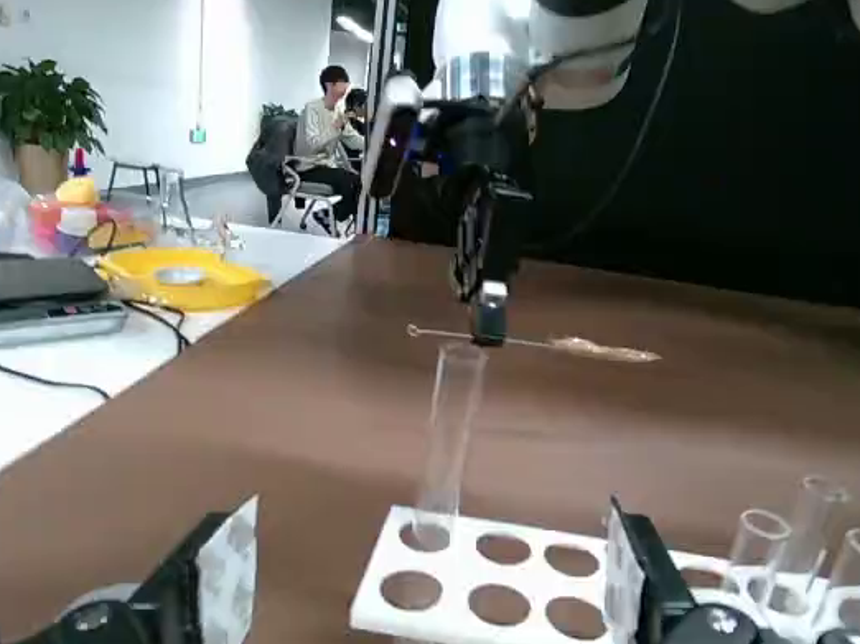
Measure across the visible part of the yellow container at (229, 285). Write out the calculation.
Physical size ≈ 20.3 cm
Edge pixels: (107, 275), (270, 283)
Size in pixels = sqrt((270 - 107)^2 + (283 - 275)^2) = 163 px
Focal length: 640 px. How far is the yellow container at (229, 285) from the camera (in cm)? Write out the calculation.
Depth = focal length * physical size / size in pixels = 640 * 20.3 / 163 = 79.7 cm
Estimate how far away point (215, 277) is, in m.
0.85
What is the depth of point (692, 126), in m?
1.32
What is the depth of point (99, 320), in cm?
68.8
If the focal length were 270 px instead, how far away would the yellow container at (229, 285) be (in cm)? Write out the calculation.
Depth = focal length * physical size / size in pixels = 270 * 20.3 / 163 = 33.6 cm
